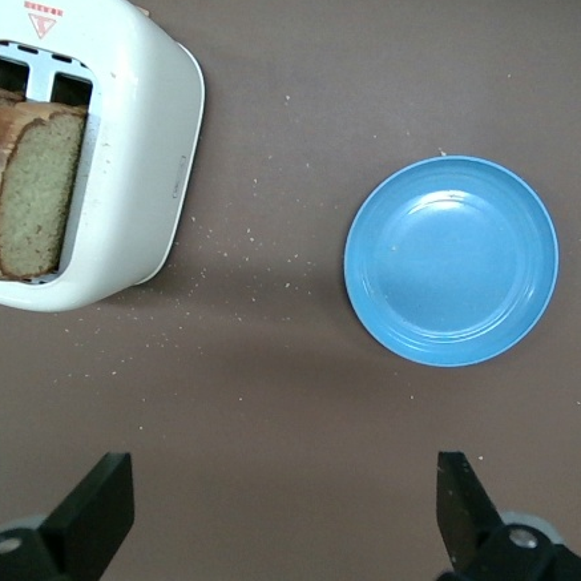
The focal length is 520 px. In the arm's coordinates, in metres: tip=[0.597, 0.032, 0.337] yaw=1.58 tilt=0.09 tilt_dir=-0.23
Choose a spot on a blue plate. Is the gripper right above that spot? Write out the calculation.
Blue plate: pixel (452, 245)
Where the gripper would land: (316, 269)
Gap right in the image ≈ 0.130 m
Gap up in the image ≈ 0.023 m
Image right, in the arm's axes = (cos(yaw), sin(yaw)) = (cos(1.58), sin(1.58)) = (-0.009, 1.000)
Image up, in the arm's axes = (-sin(yaw), cos(yaw)) = (-1.000, -0.009)
Move = gap right × image right + gap up × image up = 0.130 × (-0.009, 1.000) + 0.023 × (-1.000, -0.009) = (-0.024, 0.130) m
Target = tip + move = (0.597, 0.032) + (-0.024, 0.130) = (0.573, 0.162) m
Distance to move = √((-0.024)² + 0.130²) = 0.132 m
Lined up (within 0.02 m)? 0.132 ≥ 0.02, so no
